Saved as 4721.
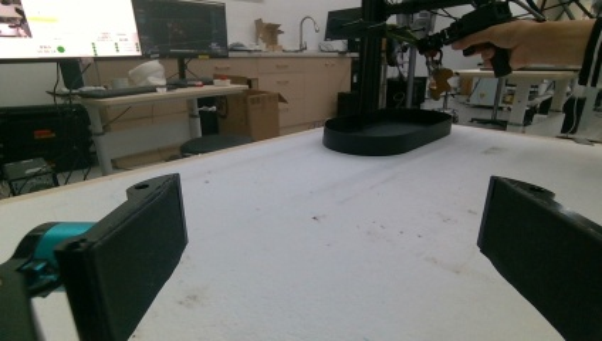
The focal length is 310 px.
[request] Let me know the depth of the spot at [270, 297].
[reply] around 18.8 cm
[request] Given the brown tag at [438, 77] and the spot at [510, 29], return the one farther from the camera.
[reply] the brown tag at [438, 77]
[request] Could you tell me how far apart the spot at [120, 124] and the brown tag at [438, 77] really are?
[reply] around 174.9 cm
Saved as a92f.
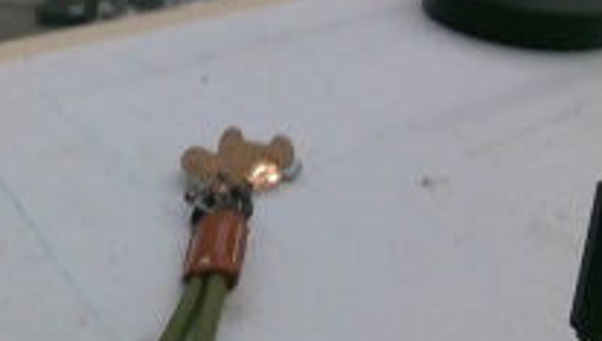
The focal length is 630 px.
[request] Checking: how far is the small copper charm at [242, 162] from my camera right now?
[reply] around 30.3 cm
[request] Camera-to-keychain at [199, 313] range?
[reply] around 21.5 cm
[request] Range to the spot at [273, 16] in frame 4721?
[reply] around 313.8 cm
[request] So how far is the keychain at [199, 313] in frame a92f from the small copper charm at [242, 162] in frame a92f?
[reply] around 10.3 cm
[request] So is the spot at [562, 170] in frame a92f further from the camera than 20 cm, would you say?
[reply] yep
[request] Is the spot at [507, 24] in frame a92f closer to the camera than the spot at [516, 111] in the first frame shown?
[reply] yep
